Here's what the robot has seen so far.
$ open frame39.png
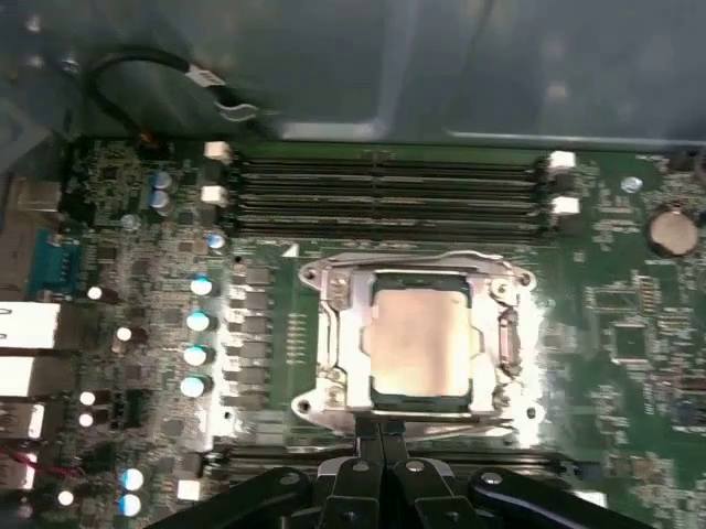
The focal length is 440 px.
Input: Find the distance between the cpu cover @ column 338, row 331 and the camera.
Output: The distance from the camera to the cpu cover @ column 338, row 331 comes out to 7.2 inches.
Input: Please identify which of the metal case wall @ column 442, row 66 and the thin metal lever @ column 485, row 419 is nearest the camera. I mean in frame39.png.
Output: In the depth comparison of the metal case wall @ column 442, row 66 and the thin metal lever @ column 485, row 419, the closer one is the metal case wall.
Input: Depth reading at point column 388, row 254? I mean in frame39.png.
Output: The depth of point column 388, row 254 is 7.6 inches.
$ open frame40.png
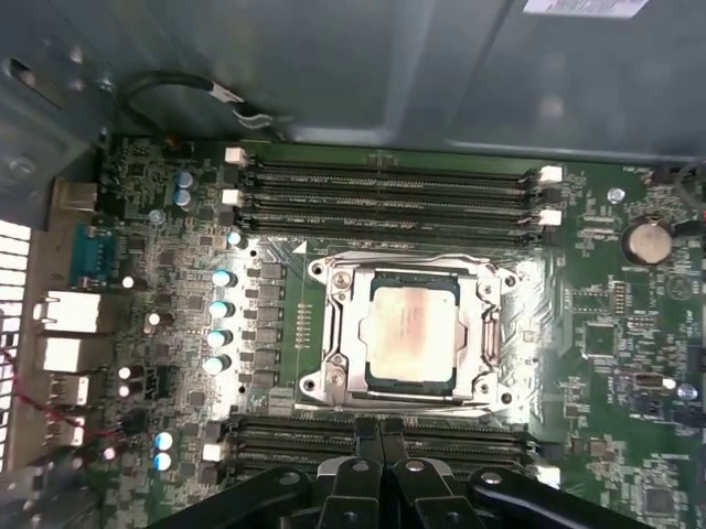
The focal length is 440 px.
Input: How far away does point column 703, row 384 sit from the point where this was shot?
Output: From the look of it, point column 703, row 384 is 8.2 inches from the camera.
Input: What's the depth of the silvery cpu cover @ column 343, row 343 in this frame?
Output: The silvery cpu cover @ column 343, row 343 has a depth from the camera of 8.1 inches.
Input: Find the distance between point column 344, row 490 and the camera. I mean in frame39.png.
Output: The scene depth at point column 344, row 490 is 4.0 inches.
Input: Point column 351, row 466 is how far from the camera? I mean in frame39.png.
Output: Point column 351, row 466 lies at roughly 4.5 inches from the camera.
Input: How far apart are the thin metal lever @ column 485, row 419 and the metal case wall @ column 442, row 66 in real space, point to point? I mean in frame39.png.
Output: Straight-line distance, the thin metal lever @ column 485, row 419 to the metal case wall @ column 442, row 66: 5.4 inches.
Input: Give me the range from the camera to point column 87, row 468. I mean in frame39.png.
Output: The distance between the lens and point column 87, row 468 is 6.5 inches.
